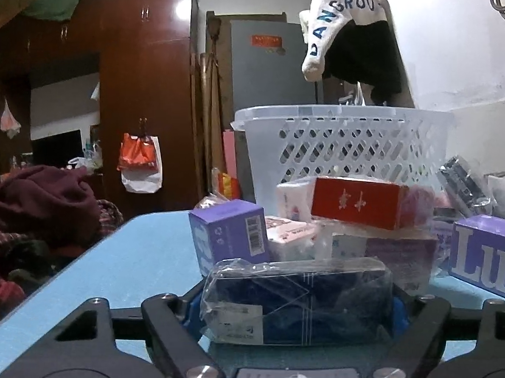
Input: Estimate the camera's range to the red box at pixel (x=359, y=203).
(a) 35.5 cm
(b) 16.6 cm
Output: b
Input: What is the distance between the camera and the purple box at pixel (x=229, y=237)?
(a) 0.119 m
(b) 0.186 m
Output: b
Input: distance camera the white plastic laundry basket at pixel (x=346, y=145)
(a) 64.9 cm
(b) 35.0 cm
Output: b
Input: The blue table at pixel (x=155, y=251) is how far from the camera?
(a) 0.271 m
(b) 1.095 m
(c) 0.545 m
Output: a
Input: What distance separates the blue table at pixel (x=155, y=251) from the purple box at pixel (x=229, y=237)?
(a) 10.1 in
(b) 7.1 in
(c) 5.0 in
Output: c
